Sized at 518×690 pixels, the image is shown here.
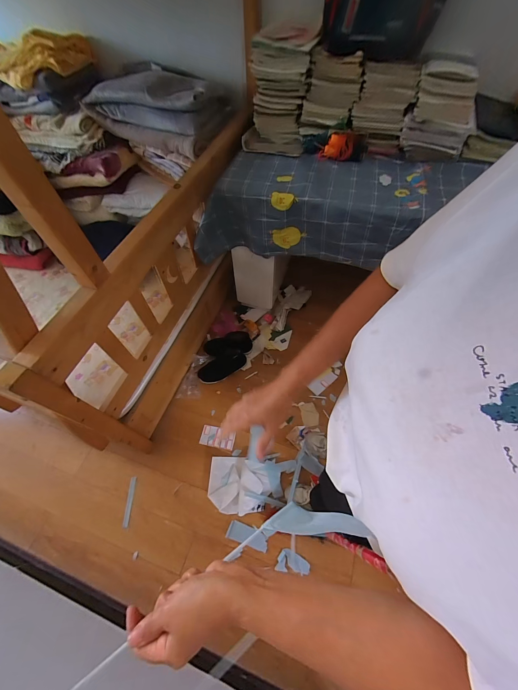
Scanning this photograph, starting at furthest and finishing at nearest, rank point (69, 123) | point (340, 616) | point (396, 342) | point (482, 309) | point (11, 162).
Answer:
point (69, 123)
point (11, 162)
point (340, 616)
point (396, 342)
point (482, 309)

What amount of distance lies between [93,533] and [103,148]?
1743 mm

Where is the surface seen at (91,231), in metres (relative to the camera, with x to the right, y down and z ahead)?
(-0.958, -0.651, 1.535)

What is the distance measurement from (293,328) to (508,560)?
1.476 m

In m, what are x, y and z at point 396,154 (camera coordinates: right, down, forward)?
(0.532, -0.740, 1.040)

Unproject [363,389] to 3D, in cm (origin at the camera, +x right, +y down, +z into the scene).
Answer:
(9.3, 4.0, 24.0)

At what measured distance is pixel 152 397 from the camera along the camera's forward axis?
3.931 feet

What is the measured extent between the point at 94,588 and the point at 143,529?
22.7cm

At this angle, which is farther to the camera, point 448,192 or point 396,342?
point 448,192

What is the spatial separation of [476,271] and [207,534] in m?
1.258

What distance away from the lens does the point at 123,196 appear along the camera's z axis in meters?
1.378

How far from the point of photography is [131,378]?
1003mm

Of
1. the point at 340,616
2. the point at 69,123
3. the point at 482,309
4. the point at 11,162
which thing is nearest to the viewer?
the point at 482,309

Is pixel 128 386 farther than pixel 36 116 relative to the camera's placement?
No

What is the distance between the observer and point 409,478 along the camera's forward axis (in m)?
0.178

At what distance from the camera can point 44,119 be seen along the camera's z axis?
1.295 m

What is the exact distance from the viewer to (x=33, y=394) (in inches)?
24.06

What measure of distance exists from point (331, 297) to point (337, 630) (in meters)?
1.554

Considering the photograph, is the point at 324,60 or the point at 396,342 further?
the point at 324,60

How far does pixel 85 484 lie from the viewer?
1.170 meters

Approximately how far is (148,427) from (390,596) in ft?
3.925

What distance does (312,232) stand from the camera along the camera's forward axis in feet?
3.489

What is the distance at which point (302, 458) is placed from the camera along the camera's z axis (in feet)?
3.933
